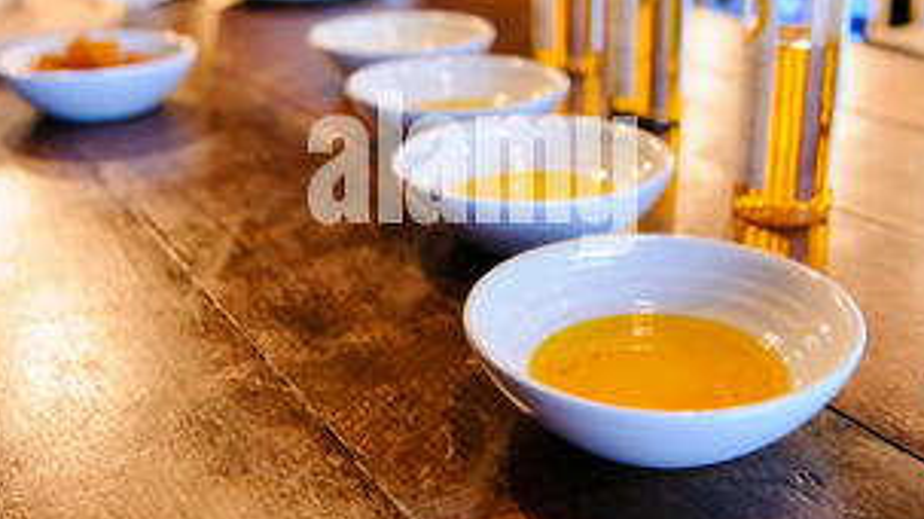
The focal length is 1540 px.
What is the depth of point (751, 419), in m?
0.394
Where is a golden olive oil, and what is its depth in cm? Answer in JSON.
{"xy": [660, 364], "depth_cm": 45.4}
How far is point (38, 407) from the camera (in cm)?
46.5
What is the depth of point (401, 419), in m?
0.453
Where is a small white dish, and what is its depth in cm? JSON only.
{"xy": [666, 291], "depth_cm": 48.8}
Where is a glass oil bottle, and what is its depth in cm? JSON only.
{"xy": [794, 62], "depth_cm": 57.0}
